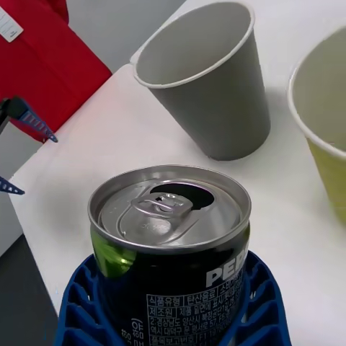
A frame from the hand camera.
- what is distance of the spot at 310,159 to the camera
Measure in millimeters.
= 484
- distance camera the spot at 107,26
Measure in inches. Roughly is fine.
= 68
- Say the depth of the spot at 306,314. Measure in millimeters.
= 370
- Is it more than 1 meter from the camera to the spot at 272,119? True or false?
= False
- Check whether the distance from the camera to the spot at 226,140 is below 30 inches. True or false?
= True
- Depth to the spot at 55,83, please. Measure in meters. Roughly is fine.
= 0.89
